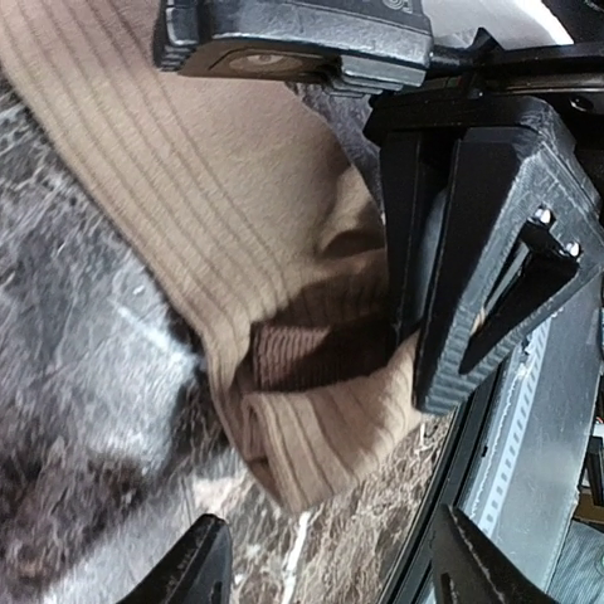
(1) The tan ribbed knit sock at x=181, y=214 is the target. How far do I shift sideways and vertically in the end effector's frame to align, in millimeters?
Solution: The in-plane displacement from the gripper axis to the tan ribbed knit sock at x=181, y=214 amounts to 41 mm left and 63 mm up.
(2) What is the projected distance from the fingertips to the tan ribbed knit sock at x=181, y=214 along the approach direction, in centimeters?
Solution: About 5.0 cm along the axis.
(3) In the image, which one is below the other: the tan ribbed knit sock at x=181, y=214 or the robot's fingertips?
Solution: In the image, the robot's fingertips are below the tan ribbed knit sock at x=181, y=214.
